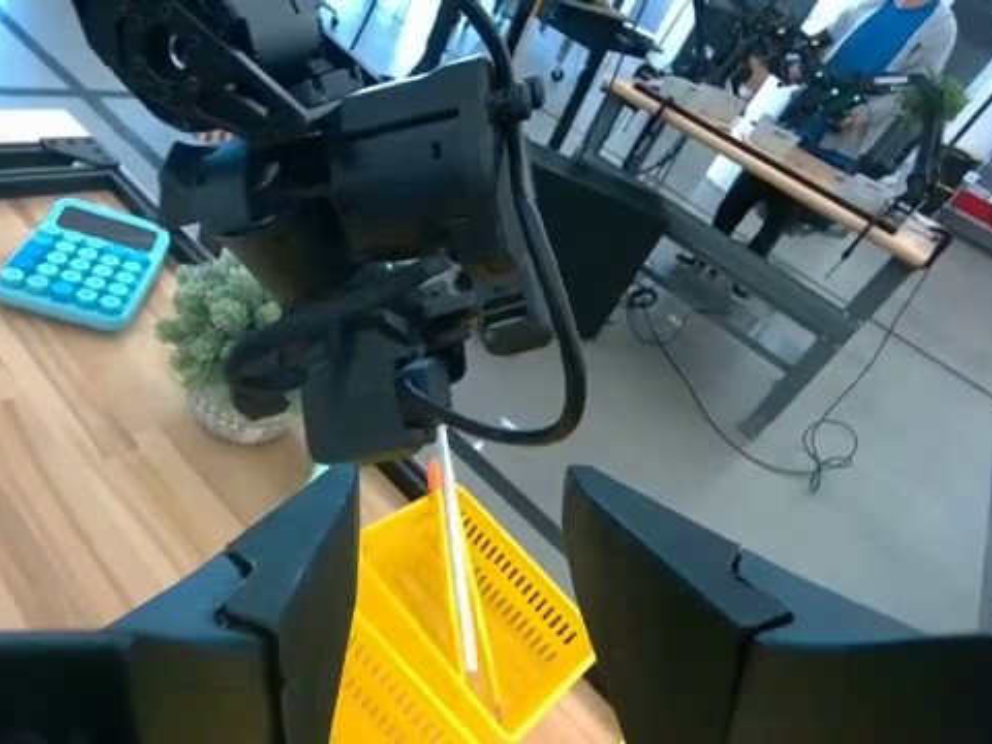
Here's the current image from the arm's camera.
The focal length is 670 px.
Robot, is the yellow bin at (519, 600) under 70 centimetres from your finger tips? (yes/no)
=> yes
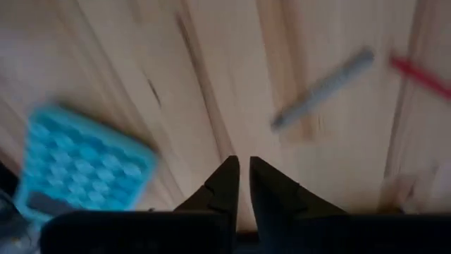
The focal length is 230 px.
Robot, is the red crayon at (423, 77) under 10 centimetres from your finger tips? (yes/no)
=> no
